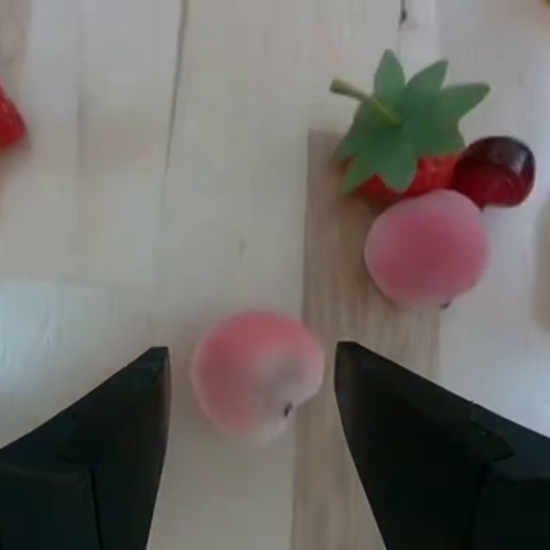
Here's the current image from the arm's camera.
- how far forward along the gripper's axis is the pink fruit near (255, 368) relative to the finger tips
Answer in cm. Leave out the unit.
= 0.7
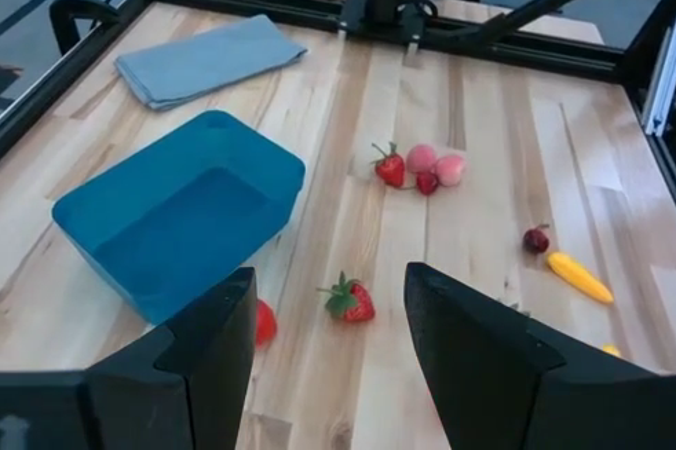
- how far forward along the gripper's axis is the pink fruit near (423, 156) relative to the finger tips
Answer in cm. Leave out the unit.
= 37.5
